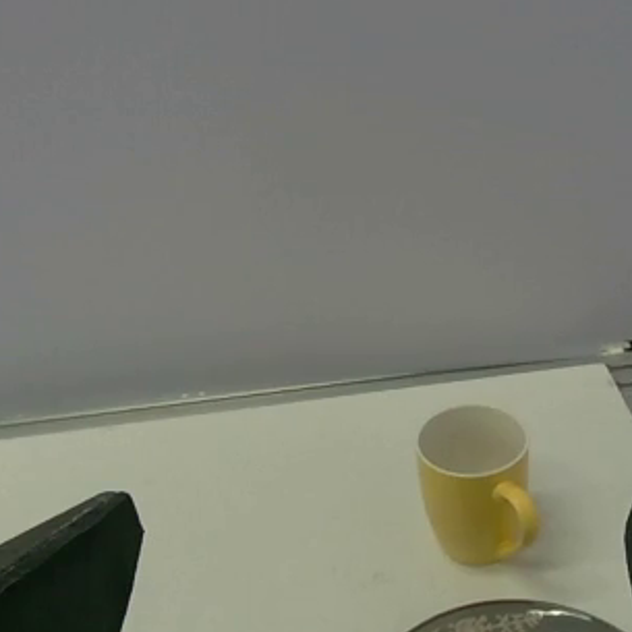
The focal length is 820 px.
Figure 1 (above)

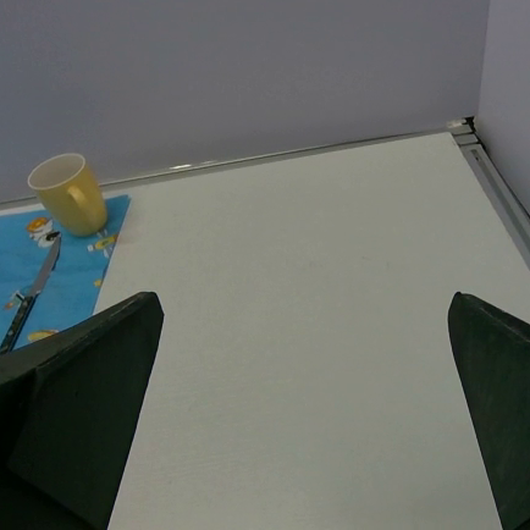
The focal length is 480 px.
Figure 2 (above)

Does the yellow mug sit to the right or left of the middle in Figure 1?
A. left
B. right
B. right
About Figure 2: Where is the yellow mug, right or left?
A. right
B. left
B. left
